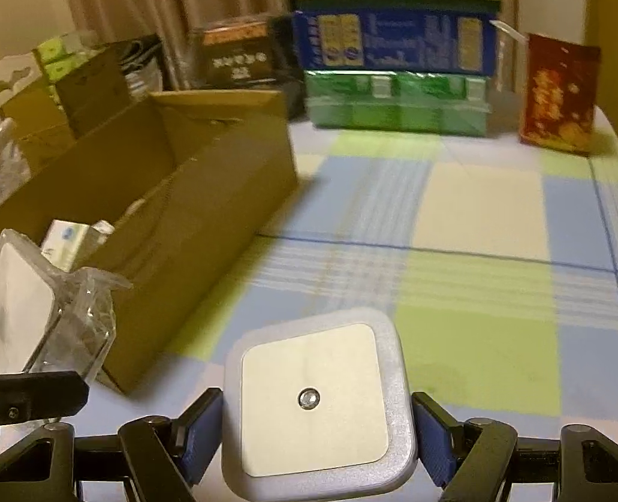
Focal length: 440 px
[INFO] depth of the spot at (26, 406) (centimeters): 12.2
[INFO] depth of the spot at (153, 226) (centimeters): 35.3
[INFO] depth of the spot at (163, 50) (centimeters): 165.4
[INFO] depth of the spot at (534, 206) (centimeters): 47.8
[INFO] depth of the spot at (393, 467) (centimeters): 10.4
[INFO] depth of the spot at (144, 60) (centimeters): 151.9
